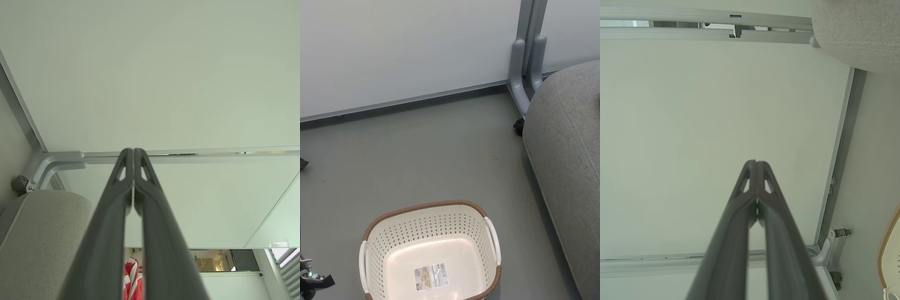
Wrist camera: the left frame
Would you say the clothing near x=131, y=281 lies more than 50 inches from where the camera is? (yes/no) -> No
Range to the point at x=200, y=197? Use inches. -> Its depth is about 44.6 inches.
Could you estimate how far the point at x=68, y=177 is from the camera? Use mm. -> 990 millimetres, roughly.
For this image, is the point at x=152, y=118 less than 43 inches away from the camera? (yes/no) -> Yes
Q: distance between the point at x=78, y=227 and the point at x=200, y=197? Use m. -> About 0.722 metres apart.
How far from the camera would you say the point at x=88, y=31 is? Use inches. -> It's 21.5 inches away.
